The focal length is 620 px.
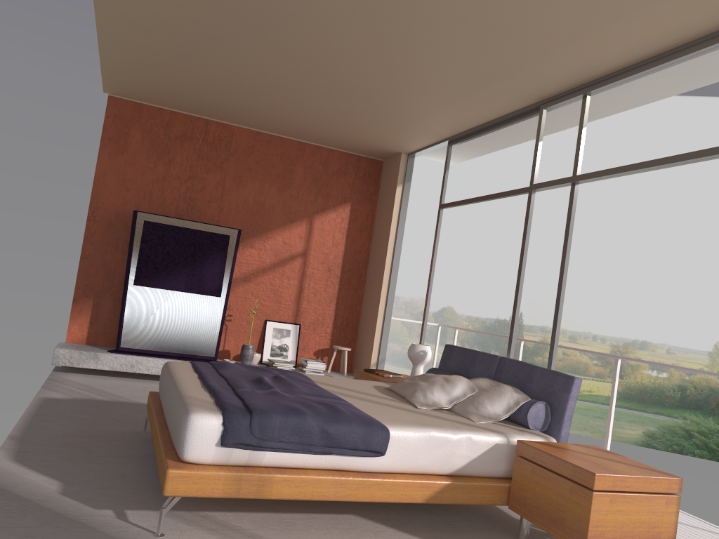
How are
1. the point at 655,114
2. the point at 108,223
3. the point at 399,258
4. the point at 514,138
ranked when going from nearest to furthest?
1. the point at 514,138
2. the point at 108,223
3. the point at 399,258
4. the point at 655,114

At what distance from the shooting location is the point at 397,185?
784 centimetres

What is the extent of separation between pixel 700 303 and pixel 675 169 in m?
4.87

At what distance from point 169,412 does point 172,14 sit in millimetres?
3033

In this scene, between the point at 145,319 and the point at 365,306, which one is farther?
the point at 365,306

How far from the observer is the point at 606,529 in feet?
9.73

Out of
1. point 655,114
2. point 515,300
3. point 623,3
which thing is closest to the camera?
point 623,3

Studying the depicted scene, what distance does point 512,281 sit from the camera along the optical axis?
78.2 ft

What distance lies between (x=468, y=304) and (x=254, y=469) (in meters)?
21.7

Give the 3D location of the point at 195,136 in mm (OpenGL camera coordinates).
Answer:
(-1981, 1608, -7524)

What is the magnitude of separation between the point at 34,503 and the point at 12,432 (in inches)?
53.3

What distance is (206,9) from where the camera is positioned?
4.56 m

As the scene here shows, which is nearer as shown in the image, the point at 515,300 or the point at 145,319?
the point at 515,300

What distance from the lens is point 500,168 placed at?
80.0 ft

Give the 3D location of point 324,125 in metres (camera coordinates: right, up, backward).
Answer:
(-0.40, 1.66, -7.15)

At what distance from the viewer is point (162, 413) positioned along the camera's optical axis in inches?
159

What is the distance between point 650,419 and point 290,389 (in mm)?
21415

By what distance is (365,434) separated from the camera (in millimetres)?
3257

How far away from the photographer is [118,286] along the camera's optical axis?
7217 mm

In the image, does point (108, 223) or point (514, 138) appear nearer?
point (514, 138)

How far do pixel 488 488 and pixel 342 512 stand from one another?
2.74ft

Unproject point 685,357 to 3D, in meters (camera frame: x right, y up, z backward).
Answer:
(11.38, -3.07, -21.73)

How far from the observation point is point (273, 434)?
122 inches
